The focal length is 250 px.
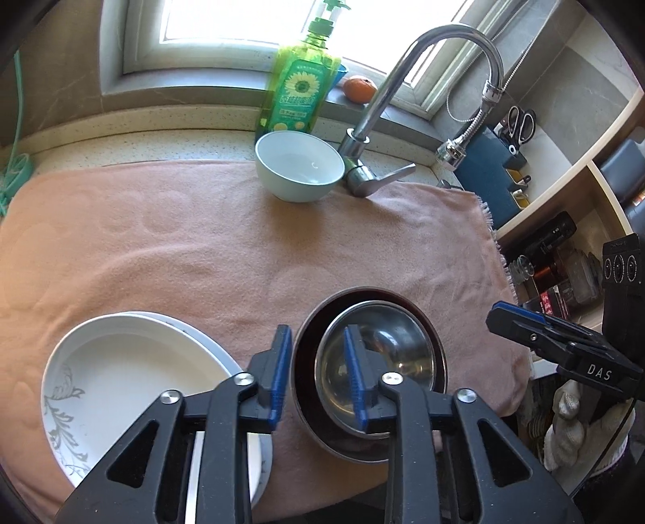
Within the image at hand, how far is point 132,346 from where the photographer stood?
15.1cm

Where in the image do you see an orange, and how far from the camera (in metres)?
(359, 89), 0.403 metres

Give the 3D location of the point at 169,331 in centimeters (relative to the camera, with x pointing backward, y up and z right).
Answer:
(-14.6, -4.4, -10.3)

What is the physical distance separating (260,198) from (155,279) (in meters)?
0.16

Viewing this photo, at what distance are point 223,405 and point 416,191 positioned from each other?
452 millimetres

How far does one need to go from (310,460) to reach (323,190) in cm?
28.1

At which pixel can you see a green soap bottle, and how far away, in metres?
(300,89), 0.282 metres

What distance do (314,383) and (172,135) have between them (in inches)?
17.60

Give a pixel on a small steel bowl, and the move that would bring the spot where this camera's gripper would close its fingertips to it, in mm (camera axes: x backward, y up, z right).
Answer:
[405, 342], offset (-71, -31, 77)

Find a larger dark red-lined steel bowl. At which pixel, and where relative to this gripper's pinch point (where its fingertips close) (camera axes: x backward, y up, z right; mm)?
(310, 363), offset (-30, -30, -5)

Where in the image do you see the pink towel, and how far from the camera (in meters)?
(201, 242), 0.238 meters

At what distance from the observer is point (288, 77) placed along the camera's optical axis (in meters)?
0.26

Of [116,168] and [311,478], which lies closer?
[311,478]

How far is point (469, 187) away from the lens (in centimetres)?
52.2

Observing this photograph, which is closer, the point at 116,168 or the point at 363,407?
the point at 363,407

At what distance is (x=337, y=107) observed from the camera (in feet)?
1.36

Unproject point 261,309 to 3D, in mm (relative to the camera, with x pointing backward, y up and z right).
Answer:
(-231, -40, -55)

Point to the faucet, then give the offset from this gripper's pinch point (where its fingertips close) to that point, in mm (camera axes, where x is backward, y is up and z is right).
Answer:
[399, 79], offset (-100, 270, 101)

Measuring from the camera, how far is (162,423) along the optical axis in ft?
0.18

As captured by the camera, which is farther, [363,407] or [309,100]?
[309,100]

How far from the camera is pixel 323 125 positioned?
43.2cm

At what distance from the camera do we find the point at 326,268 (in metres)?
0.28

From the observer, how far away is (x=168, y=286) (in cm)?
20.5
